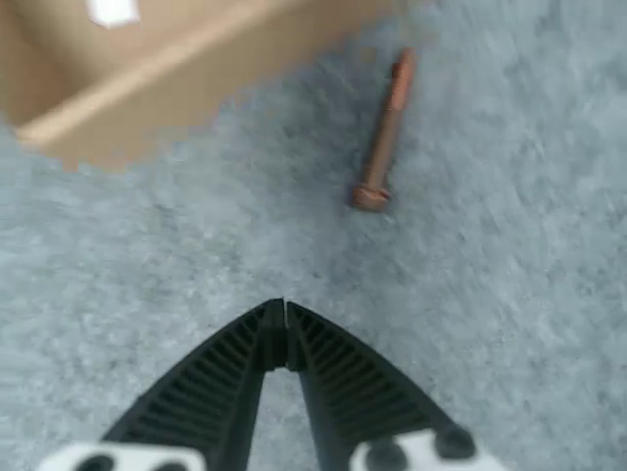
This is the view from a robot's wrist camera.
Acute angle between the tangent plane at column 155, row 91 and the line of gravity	0 deg
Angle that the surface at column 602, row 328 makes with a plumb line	90 deg
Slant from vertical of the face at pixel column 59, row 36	85 deg
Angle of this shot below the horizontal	89 deg
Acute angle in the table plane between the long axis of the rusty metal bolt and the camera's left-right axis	77 deg
